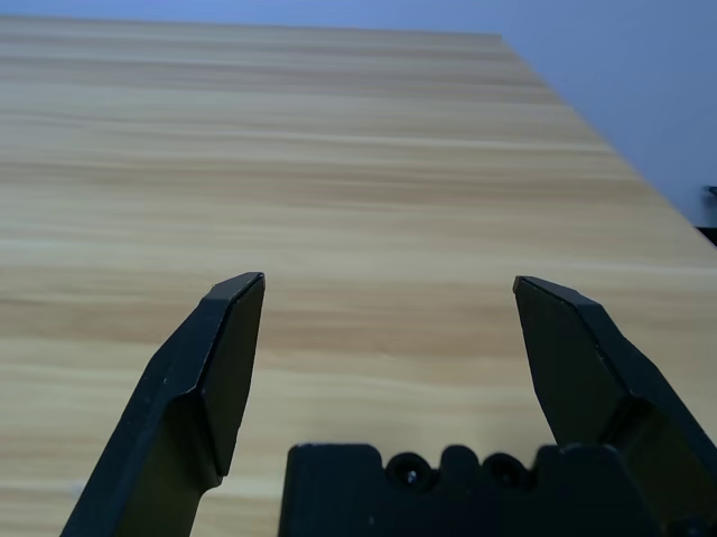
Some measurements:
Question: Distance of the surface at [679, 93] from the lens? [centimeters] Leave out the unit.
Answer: 74.8

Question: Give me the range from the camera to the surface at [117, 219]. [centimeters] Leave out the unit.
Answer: 34.1

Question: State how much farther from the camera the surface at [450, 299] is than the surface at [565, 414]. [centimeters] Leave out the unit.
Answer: 17.7

